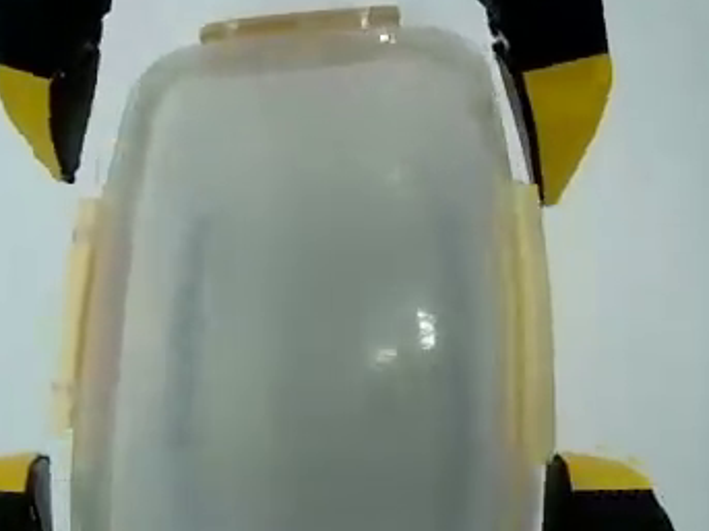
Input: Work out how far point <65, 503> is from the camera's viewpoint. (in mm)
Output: 142 millimetres
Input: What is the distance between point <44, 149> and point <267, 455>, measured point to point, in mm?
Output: 117 millimetres
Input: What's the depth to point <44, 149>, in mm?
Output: 98 millimetres
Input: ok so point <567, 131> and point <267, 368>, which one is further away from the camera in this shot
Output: point <267, 368>
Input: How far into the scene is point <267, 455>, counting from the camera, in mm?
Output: 132 millimetres
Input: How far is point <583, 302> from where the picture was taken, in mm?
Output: 156 millimetres
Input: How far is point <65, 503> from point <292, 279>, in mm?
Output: 147 millimetres
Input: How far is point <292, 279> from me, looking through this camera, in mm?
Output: 147 millimetres
